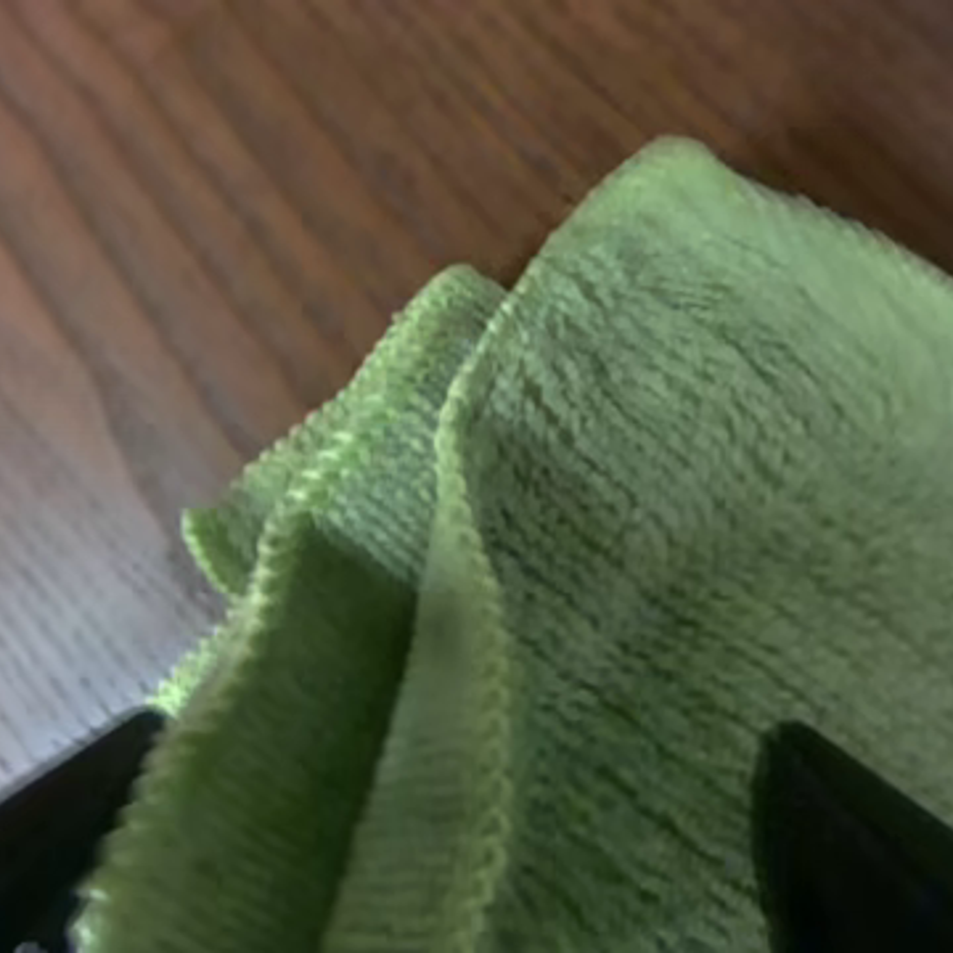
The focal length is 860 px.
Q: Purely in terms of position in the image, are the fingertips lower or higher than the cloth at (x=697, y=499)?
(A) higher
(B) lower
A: (B)
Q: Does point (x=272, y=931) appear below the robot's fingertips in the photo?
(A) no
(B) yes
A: (B)
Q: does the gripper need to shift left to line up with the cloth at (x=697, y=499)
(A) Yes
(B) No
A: (B)
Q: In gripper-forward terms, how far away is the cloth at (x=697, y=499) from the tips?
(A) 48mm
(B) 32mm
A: (B)
